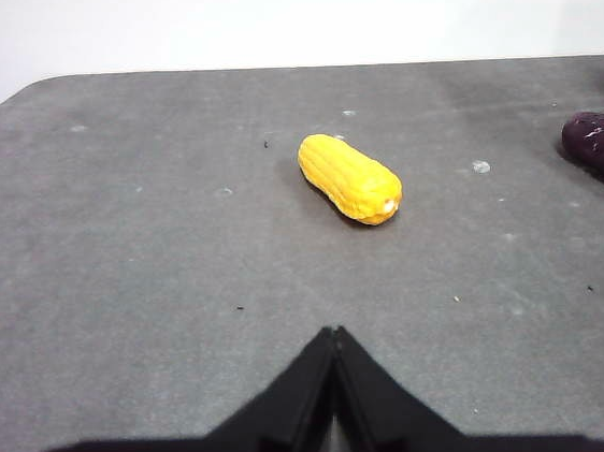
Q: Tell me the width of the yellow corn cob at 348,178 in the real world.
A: About 4.6 centimeters
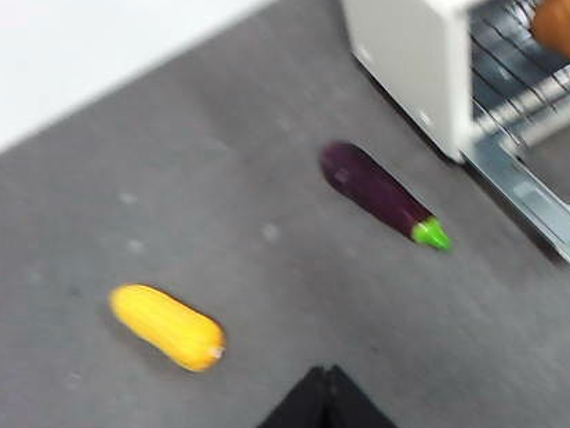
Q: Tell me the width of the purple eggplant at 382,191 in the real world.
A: About 4.1 centimeters
